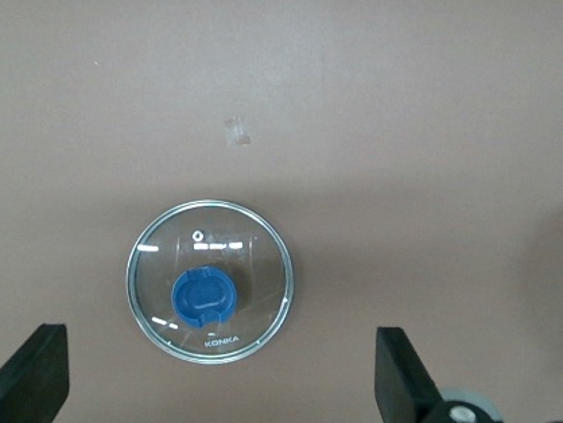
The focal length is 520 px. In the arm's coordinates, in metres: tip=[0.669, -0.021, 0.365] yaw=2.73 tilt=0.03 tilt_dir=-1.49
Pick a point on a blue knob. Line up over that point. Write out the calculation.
Blue knob: pixel (204, 291)
Going straight down, the gripper lands at: (252, 176)
Gap right in the picture ~ -0.046 m
Gap up in the picture ~ -0.102 m
Picture right, in the arm's axes = (cos(yaw), sin(yaw)) = (cos(2.73), sin(2.73)) = (-0.916, 0.400)
Picture up, in the arm's axes = (-sin(yaw), cos(yaw)) = (-0.400, -0.916)
Move = gap right * picture right + gap up * picture up = -0.046 * (-0.916, 0.400) + (-0.102) * (-0.400, -0.916) = (0.083, 0.075) m
Goal = tip + move = (0.669, -0.021) + (0.083, 0.075) = (0.752, 0.054) m
Distance to move = sqrt(0.083**2 + 0.075**2) = 0.112 m
Already lined up (within 0.02 m)? 0.112 >= 0.02, so no
